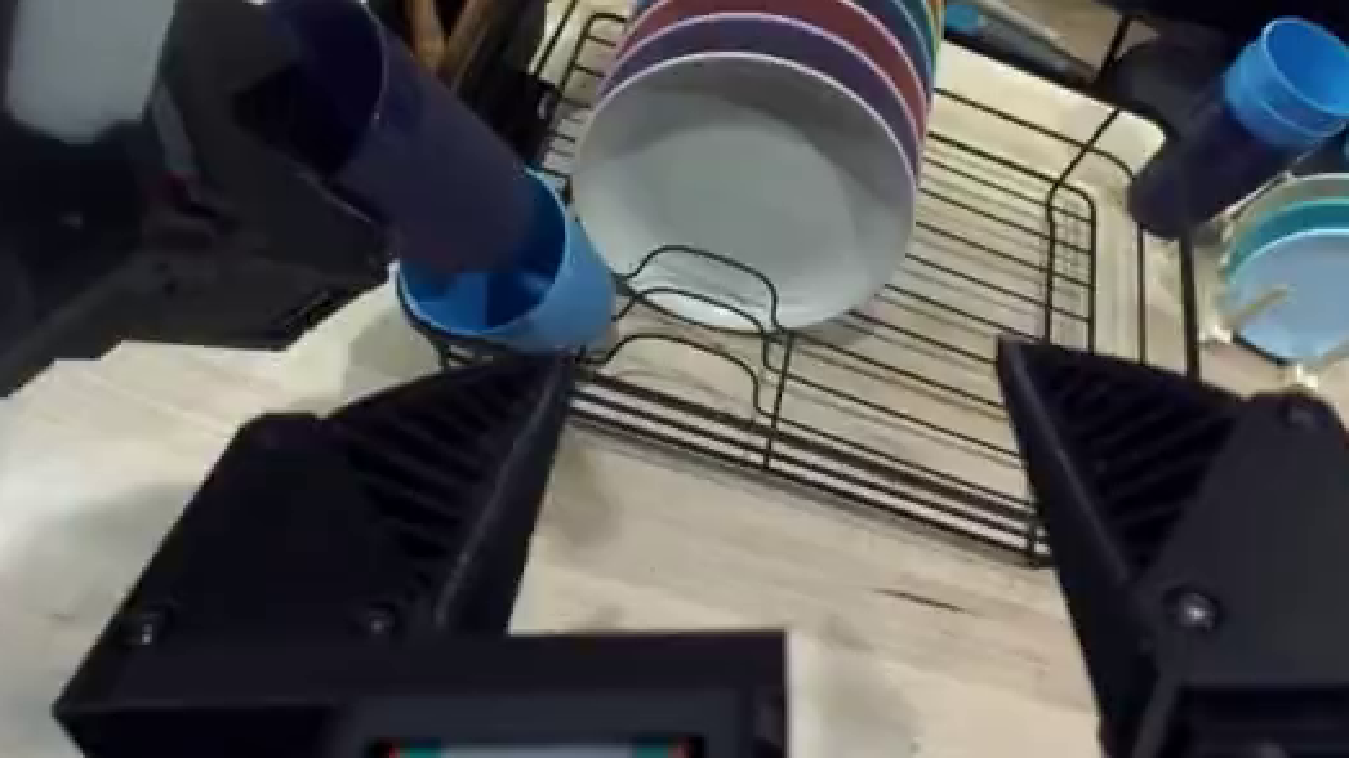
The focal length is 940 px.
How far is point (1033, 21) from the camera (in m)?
1.886
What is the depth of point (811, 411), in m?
0.528
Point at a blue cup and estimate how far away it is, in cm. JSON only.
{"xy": [499, 302], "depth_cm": 41.9}
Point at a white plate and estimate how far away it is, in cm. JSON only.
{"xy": [741, 161], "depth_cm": 47.5}
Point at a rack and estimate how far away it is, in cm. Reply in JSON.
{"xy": [844, 408], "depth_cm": 53.4}
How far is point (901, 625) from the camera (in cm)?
48.5
